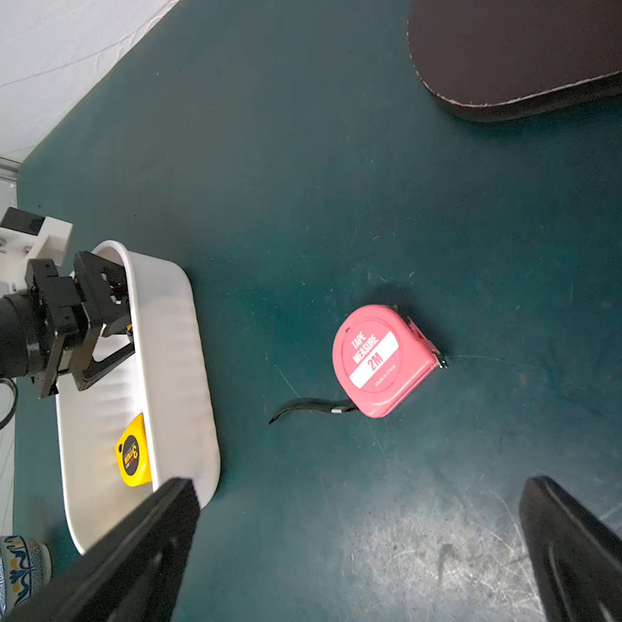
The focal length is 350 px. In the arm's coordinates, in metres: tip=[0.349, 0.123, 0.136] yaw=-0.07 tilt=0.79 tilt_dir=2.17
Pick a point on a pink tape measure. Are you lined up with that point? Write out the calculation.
Pink tape measure: pixel (386, 357)
Going straight down, the gripper lands at: (473, 426)
Error right in the image ≈ -0.044 m
Error up in the image ≈ 0.036 m
Image right, in the arm's axes = (cos(yaw), sin(yaw)) = (cos(-0.07), sin(-0.07)) = (0.998, -0.070)
Image up, in the arm's axes = (-sin(yaw), cos(yaw)) = (0.070, 0.998)
Move = error right × image right + error up × image up = -0.044 × (0.998, -0.070) + 0.036 × (0.070, 0.998) = (-0.041, 0.039) m
Goal = tip + move = (0.349, 0.123) + (-0.041, 0.039) = (0.308, 0.162) m
Length of the move = √((-0.041)² + 0.039²) = 0.057 m
Lined up (within 0.02 m)? 0.057 ≥ 0.02, so no
